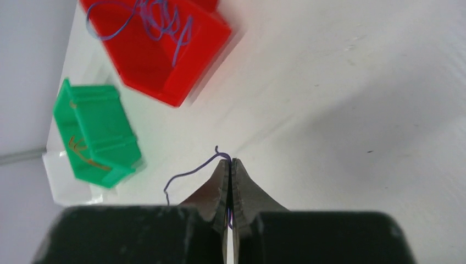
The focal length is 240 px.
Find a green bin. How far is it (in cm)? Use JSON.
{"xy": [99, 138], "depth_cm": 37.6}
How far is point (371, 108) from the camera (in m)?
0.19
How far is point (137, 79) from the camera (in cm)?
27.2
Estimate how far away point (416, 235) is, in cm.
18.3
